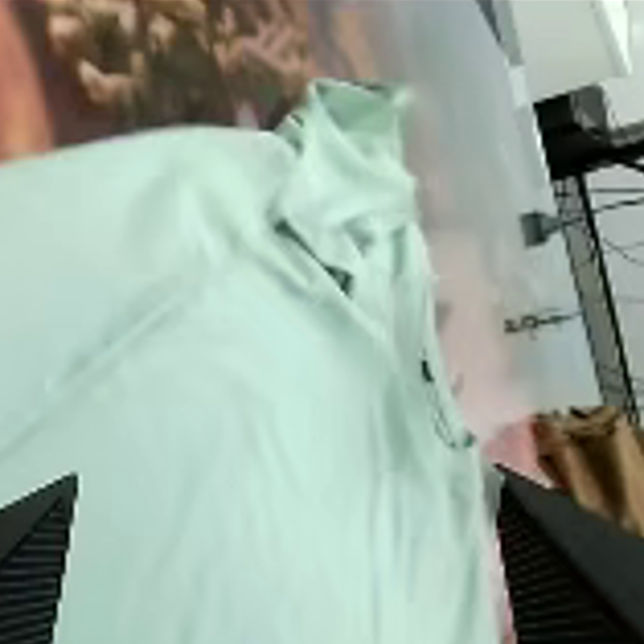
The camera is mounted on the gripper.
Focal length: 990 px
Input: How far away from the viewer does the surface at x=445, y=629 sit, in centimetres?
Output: Approximately 12 cm.
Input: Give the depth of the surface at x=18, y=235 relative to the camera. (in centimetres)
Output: Approximately 39 cm.
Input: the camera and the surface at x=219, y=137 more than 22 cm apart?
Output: Yes.
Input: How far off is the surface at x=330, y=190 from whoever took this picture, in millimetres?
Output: Approximately 652 mm.
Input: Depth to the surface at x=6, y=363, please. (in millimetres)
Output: Approximately 369 mm.
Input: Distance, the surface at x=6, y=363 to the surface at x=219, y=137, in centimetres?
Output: Approximately 22 cm.
